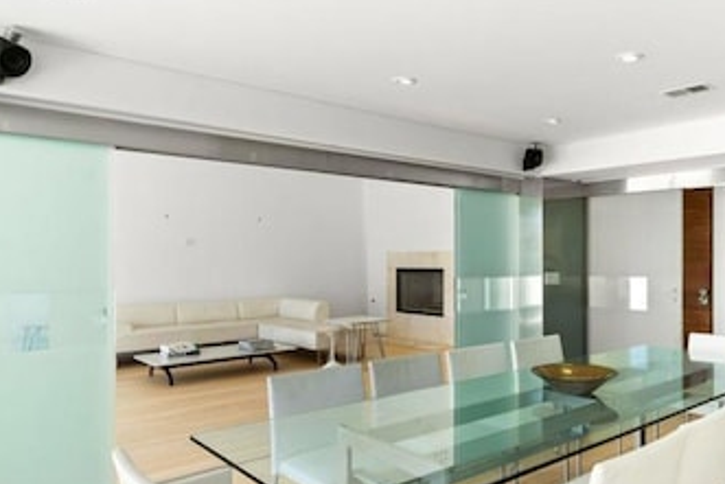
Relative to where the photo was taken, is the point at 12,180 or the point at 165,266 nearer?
the point at 12,180

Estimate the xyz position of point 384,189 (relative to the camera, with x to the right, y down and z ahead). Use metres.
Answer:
(0.43, -0.86, 10.14)

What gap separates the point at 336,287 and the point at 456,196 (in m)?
5.11

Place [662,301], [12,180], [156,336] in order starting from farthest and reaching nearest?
[156,336], [662,301], [12,180]

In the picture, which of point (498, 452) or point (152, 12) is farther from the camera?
point (152, 12)

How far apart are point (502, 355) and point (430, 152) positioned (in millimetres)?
1800

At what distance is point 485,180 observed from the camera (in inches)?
207

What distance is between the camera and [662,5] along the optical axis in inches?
91.0

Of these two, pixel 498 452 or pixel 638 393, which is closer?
pixel 498 452

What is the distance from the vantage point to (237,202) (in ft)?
30.4

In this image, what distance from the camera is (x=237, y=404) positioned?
563 centimetres

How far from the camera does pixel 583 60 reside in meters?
3.00

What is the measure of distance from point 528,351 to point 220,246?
6.22 meters

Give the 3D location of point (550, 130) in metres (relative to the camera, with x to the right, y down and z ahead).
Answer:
(1.50, -0.88, 4.65)

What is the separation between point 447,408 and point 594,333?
12.4ft

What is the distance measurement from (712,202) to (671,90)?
7.02 ft

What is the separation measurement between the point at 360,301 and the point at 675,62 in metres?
7.91

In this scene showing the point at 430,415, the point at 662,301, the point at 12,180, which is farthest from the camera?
the point at 662,301

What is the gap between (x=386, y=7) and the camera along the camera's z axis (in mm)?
2530

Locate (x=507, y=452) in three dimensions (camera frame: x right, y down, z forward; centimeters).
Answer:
(50, 73, 201)

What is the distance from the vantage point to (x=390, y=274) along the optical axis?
9.90m

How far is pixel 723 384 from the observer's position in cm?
282

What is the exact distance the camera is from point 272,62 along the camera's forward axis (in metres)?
3.33
